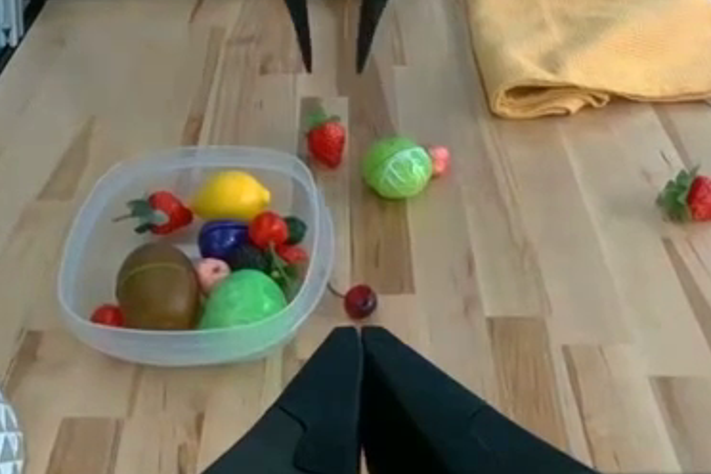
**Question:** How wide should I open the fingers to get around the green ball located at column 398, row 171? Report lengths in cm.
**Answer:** 4.9 centimeters

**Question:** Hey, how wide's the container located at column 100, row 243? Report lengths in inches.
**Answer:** 7.3 inches

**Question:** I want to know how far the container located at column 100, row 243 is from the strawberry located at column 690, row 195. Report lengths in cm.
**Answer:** 42.8 centimeters

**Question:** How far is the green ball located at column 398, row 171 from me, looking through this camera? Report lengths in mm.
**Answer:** 452 millimeters

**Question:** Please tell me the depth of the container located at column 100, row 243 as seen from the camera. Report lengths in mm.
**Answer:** 463 millimeters

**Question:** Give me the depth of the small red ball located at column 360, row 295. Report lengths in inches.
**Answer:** 15.9 inches

